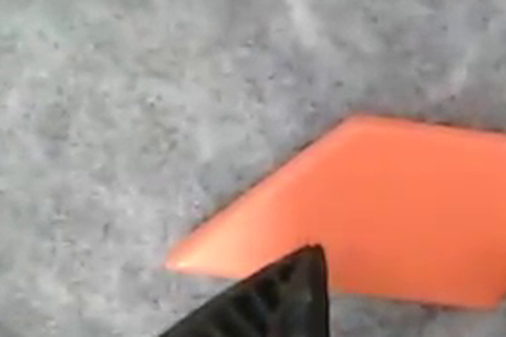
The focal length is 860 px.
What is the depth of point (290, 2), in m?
0.126
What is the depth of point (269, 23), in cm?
12.7
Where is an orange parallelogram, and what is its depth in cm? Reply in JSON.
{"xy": [423, 202], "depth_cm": 12.5}
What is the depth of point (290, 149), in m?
0.131
